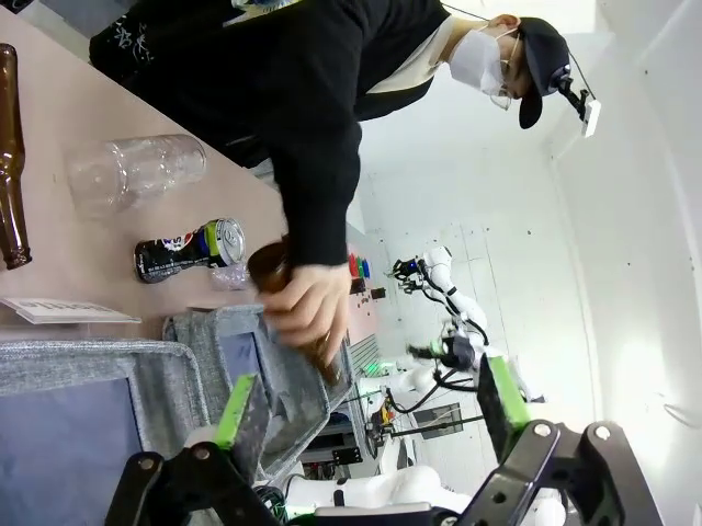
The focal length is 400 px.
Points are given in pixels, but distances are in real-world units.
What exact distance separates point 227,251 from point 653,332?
300.4cm

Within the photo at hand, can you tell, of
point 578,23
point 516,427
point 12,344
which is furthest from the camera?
point 578,23

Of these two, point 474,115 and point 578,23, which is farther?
point 474,115

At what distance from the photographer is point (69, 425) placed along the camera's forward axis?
27.7cm

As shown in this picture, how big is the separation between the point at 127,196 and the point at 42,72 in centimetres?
19.4

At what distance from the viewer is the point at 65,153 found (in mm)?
333

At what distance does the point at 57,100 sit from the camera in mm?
321

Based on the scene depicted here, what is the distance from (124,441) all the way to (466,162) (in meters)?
3.58

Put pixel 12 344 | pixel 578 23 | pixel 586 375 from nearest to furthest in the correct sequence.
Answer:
1. pixel 12 344
2. pixel 578 23
3. pixel 586 375

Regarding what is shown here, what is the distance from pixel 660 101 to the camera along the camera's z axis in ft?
5.55

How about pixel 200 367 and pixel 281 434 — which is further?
pixel 281 434

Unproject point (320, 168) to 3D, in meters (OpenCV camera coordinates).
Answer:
(-0.031, -0.102, 0.393)

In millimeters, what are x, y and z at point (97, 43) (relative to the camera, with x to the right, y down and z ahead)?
(-854, -758, 986)

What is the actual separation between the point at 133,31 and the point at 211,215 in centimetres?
84.3

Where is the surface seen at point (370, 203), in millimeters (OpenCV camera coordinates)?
(168, -594, 3566)

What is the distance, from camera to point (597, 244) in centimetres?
292.9

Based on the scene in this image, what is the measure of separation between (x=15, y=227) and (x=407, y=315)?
3255 mm

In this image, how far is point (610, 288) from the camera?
2823 millimetres

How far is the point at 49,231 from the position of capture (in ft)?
1.00

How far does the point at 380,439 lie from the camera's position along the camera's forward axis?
2.01 m

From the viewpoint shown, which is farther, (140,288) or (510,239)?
(510,239)

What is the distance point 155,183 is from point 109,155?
9.1 cm

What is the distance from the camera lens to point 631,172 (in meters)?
2.24
